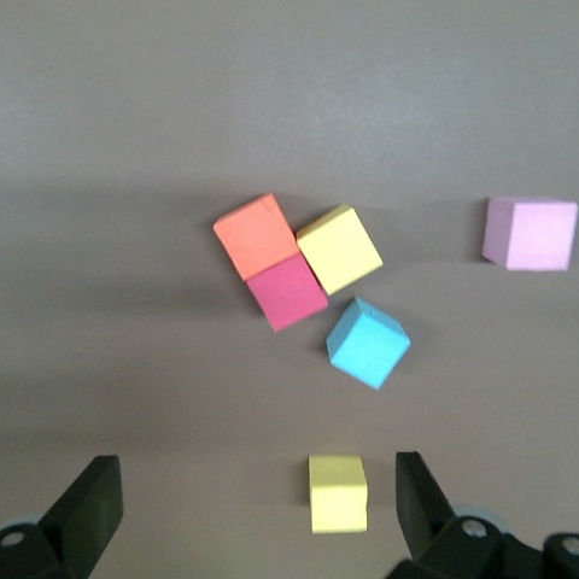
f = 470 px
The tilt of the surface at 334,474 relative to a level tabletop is 86°.
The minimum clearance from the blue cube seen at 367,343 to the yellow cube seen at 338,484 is 12.1 cm.
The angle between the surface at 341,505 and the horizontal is 1°.
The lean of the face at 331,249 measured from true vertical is 90°.
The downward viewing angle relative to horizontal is 74°.
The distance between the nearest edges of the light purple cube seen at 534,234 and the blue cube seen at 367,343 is 11.2 cm.
